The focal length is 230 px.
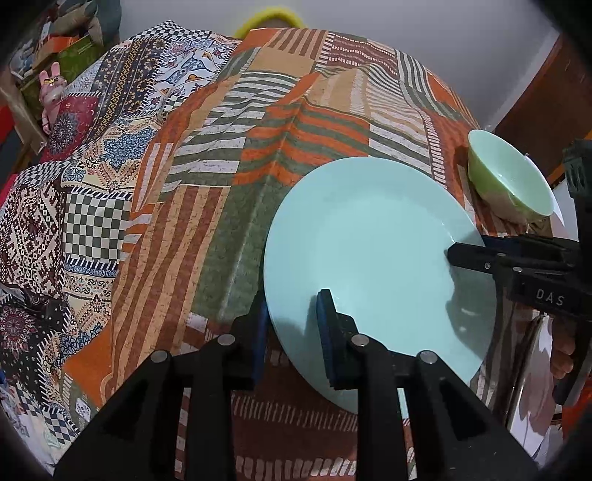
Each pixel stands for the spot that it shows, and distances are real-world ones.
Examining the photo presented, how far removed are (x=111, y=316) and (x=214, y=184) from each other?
162 millimetres

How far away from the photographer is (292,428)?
95 mm

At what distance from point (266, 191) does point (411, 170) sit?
0.389ft

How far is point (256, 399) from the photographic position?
0.100 metres

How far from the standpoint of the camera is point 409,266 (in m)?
0.145

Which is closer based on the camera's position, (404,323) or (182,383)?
(182,383)

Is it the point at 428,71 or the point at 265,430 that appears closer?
the point at 265,430

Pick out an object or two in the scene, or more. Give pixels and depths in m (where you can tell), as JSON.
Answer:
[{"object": "patchwork cloth", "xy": [74, 207]}, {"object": "striped cloth", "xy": [259, 148], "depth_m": 0.177}, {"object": "light green bowl", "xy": [511, 178]}, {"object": "pale mint plate", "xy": [370, 241], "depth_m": 0.147}]

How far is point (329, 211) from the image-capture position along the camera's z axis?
5.69 inches

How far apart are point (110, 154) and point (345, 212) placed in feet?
1.302

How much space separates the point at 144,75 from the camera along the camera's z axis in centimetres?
36.5

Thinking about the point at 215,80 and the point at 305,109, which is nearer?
the point at 305,109

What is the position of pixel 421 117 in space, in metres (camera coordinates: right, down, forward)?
(0.167, -0.163, 0.240)

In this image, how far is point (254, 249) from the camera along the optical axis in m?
0.135

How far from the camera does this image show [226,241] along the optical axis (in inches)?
5.66

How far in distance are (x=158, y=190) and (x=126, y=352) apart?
0.606ft

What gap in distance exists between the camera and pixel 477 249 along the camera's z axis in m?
0.128

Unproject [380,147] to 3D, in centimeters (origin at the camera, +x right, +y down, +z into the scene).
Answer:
(8.1, -8.9, 19.7)
